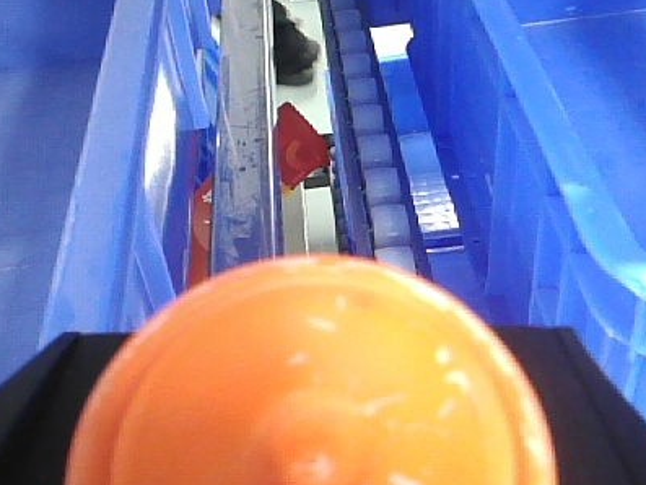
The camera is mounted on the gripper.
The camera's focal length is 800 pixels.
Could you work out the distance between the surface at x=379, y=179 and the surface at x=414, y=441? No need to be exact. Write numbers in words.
Forty-five centimetres.
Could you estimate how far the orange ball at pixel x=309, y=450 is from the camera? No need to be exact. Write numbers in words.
Eight centimetres.
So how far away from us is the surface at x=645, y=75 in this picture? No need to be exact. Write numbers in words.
Fifty-eight centimetres.
